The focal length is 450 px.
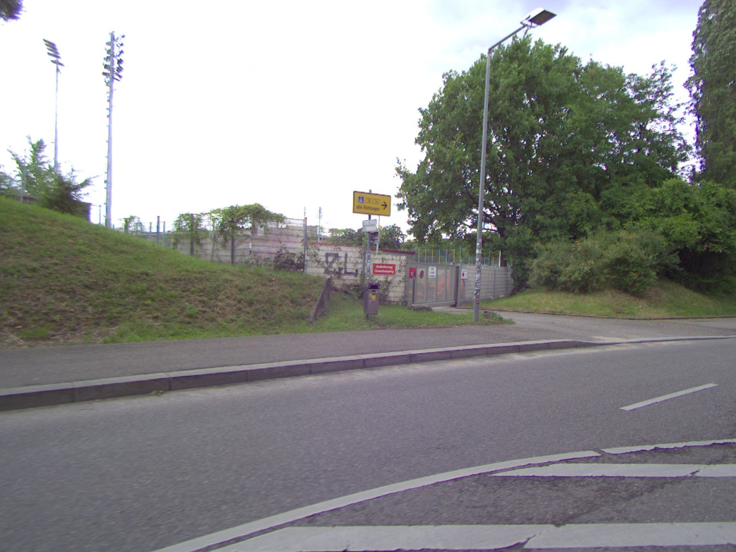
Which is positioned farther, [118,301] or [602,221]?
[602,221]

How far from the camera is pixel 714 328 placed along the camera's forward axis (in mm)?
16419

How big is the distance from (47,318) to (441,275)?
16.1m

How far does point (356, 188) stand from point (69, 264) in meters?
7.35

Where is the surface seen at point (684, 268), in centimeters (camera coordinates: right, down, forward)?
(1687, -38, 2474)

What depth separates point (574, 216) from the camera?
2749 cm

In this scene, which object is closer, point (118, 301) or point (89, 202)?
point (118, 301)

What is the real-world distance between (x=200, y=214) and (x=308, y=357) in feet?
34.1

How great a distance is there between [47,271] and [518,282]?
26002mm

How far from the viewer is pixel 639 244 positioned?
22.3 m

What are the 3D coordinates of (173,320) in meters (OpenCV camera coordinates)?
(-4.38, 0.96, 10.03)

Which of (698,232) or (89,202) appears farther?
(698,232)

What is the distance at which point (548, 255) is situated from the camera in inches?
909

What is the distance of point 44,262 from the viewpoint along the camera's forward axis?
1016cm

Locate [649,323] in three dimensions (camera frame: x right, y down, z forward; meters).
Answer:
(10.10, 1.63, 16.57)

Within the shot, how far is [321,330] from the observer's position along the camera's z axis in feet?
34.6

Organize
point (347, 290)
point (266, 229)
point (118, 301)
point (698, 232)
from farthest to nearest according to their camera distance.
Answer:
point (698, 232)
point (347, 290)
point (266, 229)
point (118, 301)

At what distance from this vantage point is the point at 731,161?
28.4m

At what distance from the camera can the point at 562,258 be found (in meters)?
22.4

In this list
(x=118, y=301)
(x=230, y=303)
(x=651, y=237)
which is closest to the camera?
(x=118, y=301)

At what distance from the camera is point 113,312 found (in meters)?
9.62

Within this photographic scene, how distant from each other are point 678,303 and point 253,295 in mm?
19571

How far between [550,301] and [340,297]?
1064 centimetres
